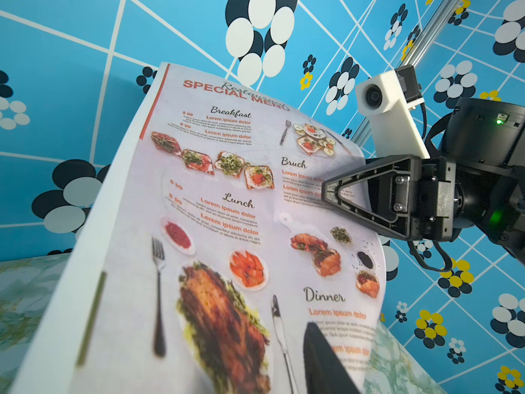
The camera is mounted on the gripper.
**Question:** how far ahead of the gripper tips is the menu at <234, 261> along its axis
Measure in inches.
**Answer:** 2.3 inches

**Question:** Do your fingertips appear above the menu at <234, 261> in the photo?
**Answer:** no

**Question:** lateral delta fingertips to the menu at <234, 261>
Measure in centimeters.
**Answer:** left by 1.1 centimeters

